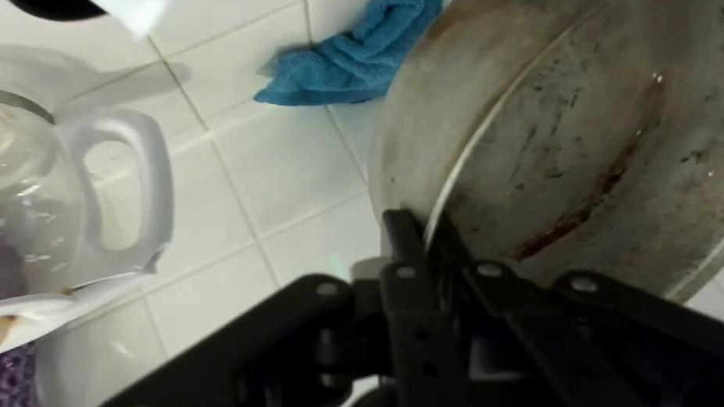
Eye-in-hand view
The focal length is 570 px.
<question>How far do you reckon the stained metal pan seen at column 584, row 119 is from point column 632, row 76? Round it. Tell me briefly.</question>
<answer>Straight line: 2cm.</answer>
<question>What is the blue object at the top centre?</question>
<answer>Cloth</answer>
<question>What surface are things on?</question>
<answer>They are on a white tiled surface.</answer>
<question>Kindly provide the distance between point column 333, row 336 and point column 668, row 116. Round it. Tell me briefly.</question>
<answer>I get 17cm.</answer>
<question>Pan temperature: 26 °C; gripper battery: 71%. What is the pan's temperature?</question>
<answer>The pan's temperature is 26 °C.</answer>
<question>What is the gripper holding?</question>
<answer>It is gripping the rim of a stained metal pan.</answer>
